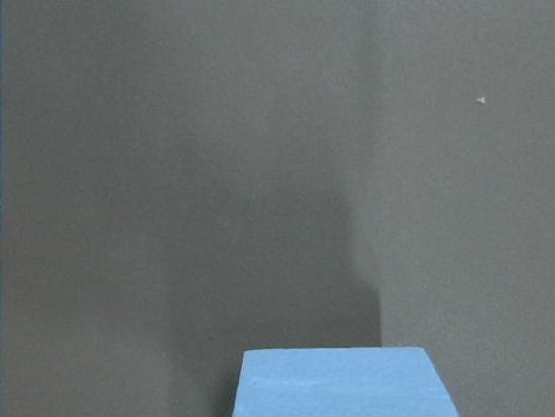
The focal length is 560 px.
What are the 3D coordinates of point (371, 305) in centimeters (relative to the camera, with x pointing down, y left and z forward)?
(3.7, -3.6, 21.5)

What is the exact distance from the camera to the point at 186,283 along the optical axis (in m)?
0.212

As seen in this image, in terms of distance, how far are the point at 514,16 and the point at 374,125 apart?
6.7 centimetres

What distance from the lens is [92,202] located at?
0.685 feet

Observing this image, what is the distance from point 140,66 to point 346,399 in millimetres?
135

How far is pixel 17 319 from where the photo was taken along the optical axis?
8.32 inches

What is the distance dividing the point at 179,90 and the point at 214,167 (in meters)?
0.030

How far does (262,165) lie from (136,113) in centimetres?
4.9

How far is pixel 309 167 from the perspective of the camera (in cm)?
21.0

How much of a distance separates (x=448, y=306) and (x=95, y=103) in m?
0.152

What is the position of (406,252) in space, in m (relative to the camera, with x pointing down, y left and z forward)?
(0.017, -0.049, 0.213)

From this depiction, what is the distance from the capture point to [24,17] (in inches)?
8.04

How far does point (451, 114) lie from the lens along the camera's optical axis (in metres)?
0.210

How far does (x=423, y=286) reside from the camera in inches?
8.45

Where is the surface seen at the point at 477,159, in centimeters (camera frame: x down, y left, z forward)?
(-1.9, -7.7, 21.2)

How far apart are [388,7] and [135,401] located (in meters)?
0.174

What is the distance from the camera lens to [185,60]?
0.677 feet

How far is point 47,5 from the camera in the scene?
0.670 ft
